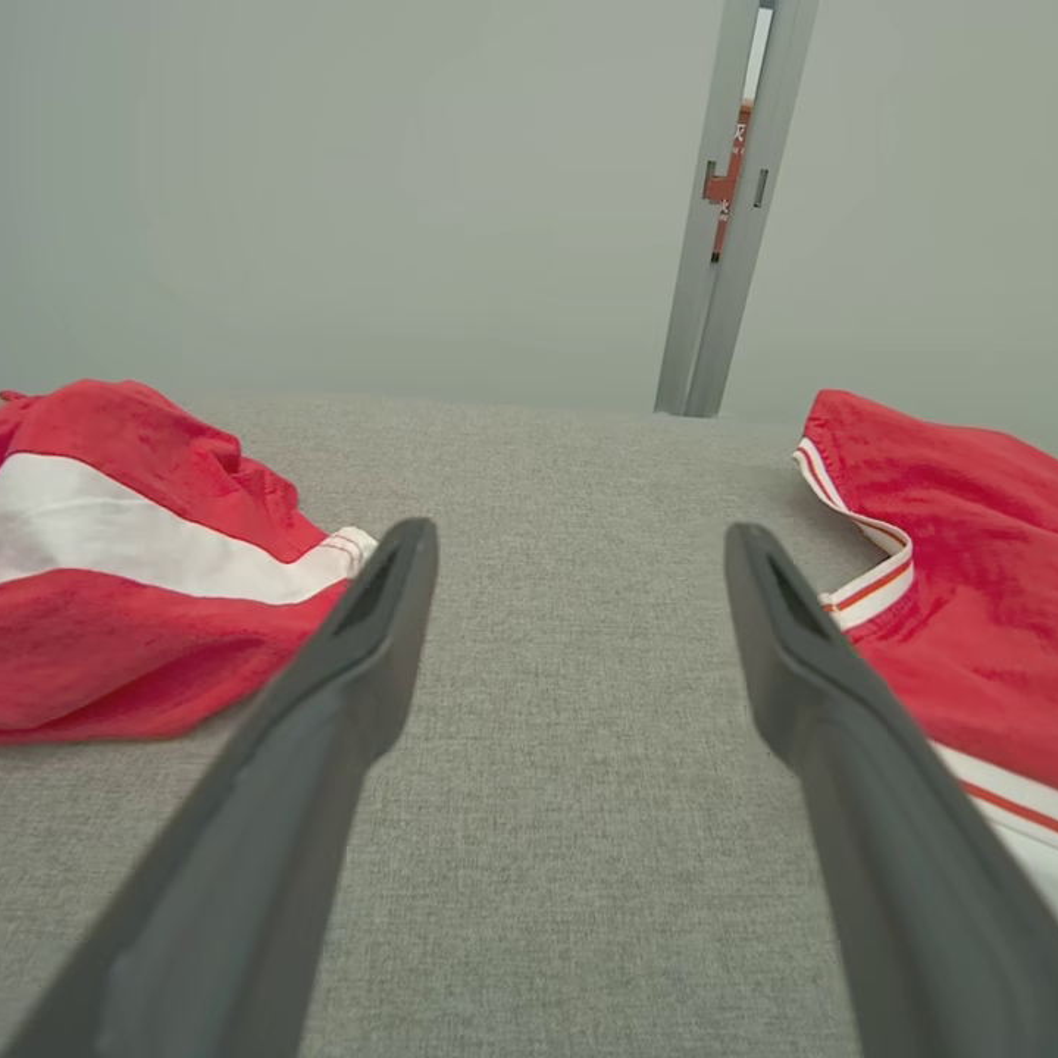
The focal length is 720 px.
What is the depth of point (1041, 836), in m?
0.205
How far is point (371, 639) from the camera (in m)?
0.081
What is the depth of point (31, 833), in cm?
19.6
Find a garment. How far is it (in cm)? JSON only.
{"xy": [78, 578], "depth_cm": 19.9}
